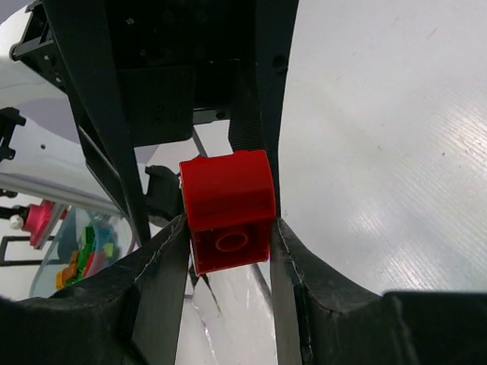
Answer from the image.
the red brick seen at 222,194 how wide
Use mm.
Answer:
32 millimetres.
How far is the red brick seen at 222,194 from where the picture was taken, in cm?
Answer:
12.7 centimetres.
